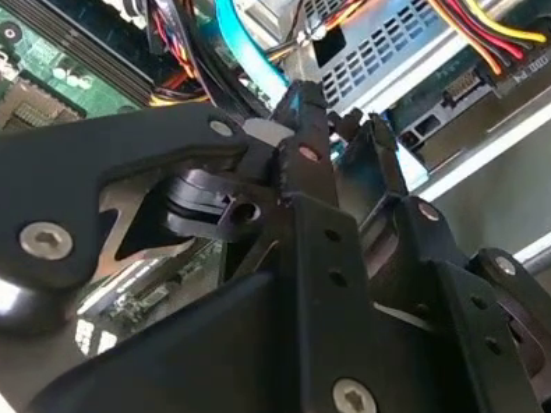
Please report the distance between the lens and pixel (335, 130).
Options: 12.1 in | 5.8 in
5.8 in
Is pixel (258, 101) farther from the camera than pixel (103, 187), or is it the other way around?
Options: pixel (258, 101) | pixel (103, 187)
pixel (258, 101)
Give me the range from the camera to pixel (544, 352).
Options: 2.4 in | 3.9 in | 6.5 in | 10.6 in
3.9 in
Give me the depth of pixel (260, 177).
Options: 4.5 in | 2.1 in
4.5 in
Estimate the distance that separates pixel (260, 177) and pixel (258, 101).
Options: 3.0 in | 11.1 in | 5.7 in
5.7 in
